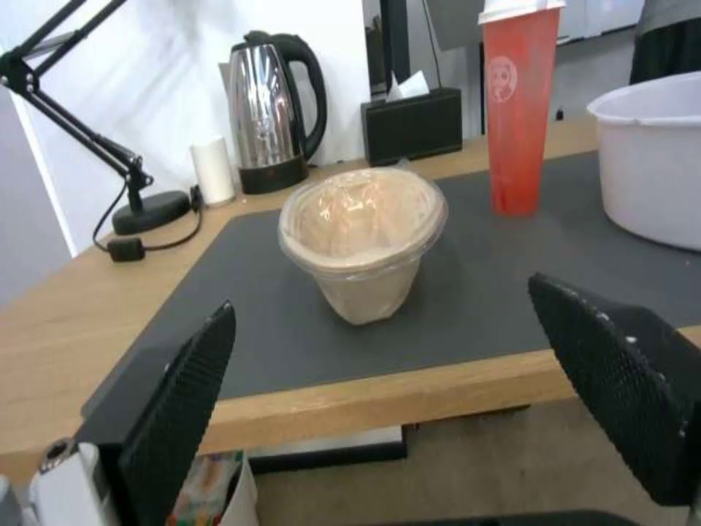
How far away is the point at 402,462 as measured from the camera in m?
1.233

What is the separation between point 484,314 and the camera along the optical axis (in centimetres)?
30.3

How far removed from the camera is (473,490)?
3.663 ft

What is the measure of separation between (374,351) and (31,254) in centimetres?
98.9

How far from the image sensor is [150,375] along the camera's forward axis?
84 millimetres

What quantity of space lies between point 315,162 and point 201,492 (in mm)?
669

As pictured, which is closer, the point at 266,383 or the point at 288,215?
the point at 266,383

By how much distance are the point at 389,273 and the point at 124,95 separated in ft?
2.773

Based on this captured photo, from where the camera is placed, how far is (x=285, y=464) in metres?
1.284

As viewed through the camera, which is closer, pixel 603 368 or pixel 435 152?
pixel 603 368

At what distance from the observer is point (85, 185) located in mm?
904

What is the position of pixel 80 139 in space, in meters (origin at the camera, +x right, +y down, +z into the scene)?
(-0.489, -0.180, 0.660)

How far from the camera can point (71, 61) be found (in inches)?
32.02

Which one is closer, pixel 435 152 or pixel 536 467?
pixel 435 152

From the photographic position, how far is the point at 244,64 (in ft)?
2.262

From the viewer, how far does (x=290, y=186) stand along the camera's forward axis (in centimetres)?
76.3

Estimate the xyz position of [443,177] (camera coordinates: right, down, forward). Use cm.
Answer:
(16.7, -12.2, 63.1)

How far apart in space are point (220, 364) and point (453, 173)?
590mm

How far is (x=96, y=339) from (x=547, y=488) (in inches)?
47.53

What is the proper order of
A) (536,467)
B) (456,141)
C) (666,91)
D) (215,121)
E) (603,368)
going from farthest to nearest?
1. (536,467)
2. (215,121)
3. (456,141)
4. (666,91)
5. (603,368)

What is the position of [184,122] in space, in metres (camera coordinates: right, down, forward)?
(-0.387, -0.263, 0.854)

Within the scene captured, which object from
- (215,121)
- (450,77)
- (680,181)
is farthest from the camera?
(450,77)

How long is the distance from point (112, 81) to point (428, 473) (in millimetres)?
1207
